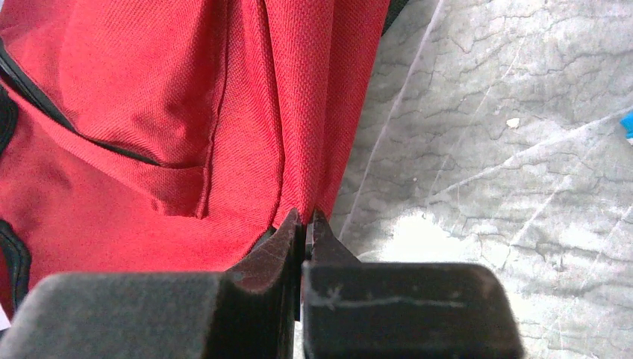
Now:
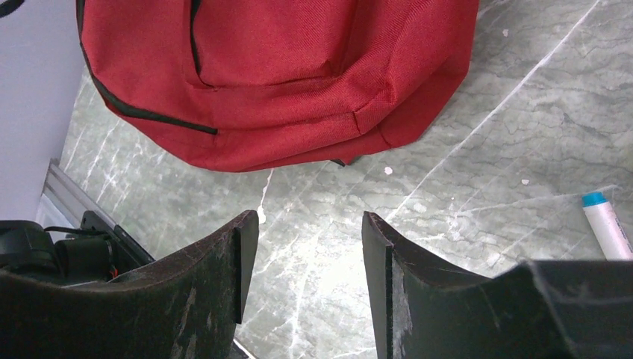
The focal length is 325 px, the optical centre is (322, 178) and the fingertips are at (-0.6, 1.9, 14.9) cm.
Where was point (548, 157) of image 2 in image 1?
[537, 70]
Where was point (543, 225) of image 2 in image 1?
[565, 185]
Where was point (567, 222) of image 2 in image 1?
[606, 170]
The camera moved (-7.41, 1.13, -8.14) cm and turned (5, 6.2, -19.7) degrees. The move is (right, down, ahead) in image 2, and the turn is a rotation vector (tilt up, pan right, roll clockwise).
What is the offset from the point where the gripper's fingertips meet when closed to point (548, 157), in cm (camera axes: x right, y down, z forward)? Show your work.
In image 1: (537, 70)
Lens distortion: small
Without the rotation = (537, 70) rotated by (-5, -6.2, 19.7) degrees = (504, 172)
Parallax in x = 504 − 548 = -44 px
Pixels from centre = 504 − 322 = 182 px
Depth = (focal length × move right − pixels from centre × move ahead) ÷ parallax = (325 × (-7.41) − 182 × (-8.14)) ÷ (-44) = (-2408.25 − (-1481.48)) ÷ (-44) = -926.77 ÷ (-44) = 21.1 cm
Right of the camera ≈ 14.9 cm
Down from the camera ≈ -1.4 cm
Offset = (right, down, depth) − fingertips = (14.9, -1.4, 21.1) − (-0.6, 1.9, 14.9) = (15.5, -3.3, 6.2) cm
If I closed now, would that point be between the fingertips? no
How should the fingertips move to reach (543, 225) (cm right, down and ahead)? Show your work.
In image 1: (565, 185)
Lens distortion: small
Without the rotation = (565, 185) rotated by (-5, -6.2, 19.7) degrees = (498, 283)
Parallax in y = 283 − 225 = 58 px
Pixels from centre = 283 − 178 = 105 px
Depth = (focal length × move down − pixels from centre × move ahead) ÷ parallax = (325 × 1.13 − 105 × (-8.14)) ÷ 58 = (367.25 − (-854.7)) ÷ 58 = 1221.95 ÷ 58 = 21.1 cm
Right of the camera ≈ 14.6 cm
Down from the camera ≈ 3.1 cm
Offset = (right, down, depth) − fingertips = (14.6, 3.1, 21.1) − (-0.6, 1.9, 14.9) = (15.2, 1.2, 6.2) cm
If I closed now, would that point be between the fingertips? no
